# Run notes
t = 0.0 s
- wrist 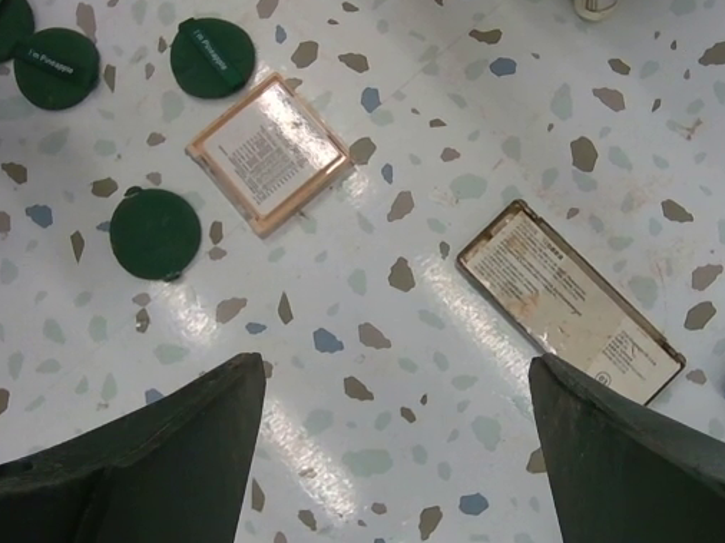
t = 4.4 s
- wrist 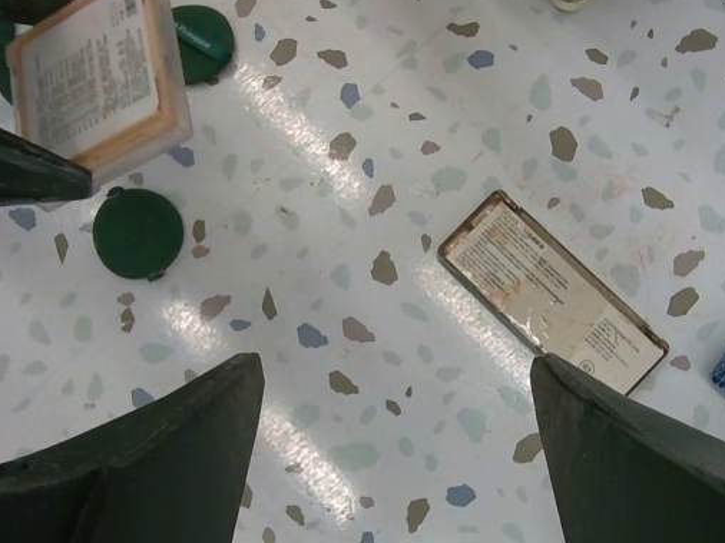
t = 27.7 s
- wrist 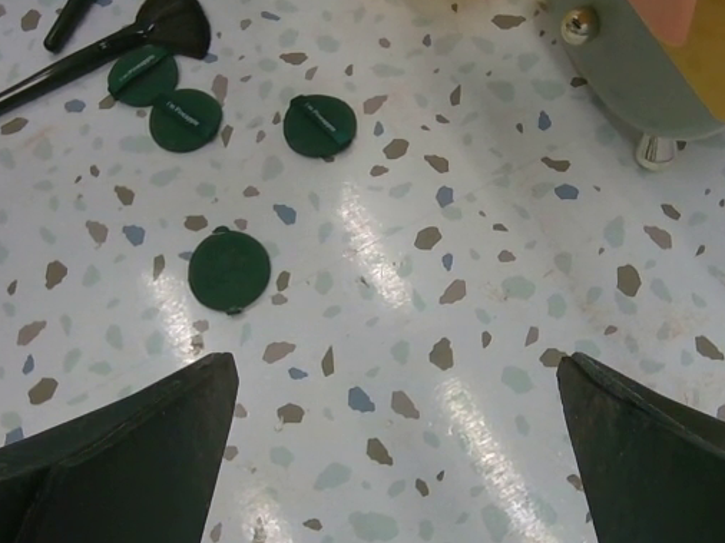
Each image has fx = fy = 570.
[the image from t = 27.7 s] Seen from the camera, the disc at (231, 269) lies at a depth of 0.36 meters.
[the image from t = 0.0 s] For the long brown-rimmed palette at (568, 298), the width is 0.05 meters.
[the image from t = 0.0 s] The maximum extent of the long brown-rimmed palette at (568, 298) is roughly 0.13 meters.
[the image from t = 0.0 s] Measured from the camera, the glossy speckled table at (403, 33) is 0.34 meters away.
